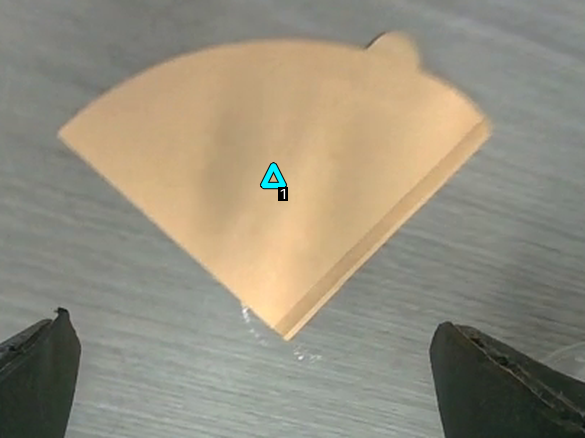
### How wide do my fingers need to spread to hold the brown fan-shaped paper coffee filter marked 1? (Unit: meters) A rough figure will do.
About 0.10 m.

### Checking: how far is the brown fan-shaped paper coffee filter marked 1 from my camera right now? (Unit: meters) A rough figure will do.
About 0.23 m.

